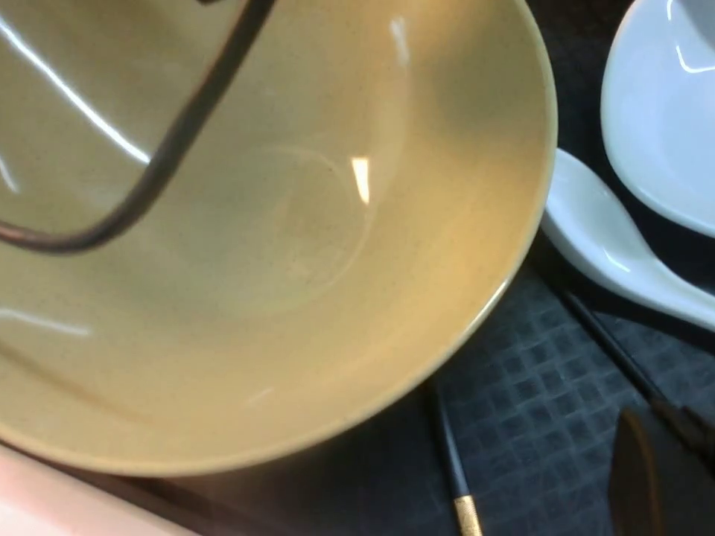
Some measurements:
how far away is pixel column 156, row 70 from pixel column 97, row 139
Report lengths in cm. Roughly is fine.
~3 centimetres
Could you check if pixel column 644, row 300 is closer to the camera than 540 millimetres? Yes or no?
Yes
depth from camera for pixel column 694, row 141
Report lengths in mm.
~273 millimetres
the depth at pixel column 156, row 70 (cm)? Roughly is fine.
~27 centimetres
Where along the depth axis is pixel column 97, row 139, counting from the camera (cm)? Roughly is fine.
~27 centimetres
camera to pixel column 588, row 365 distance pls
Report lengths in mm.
~247 millimetres
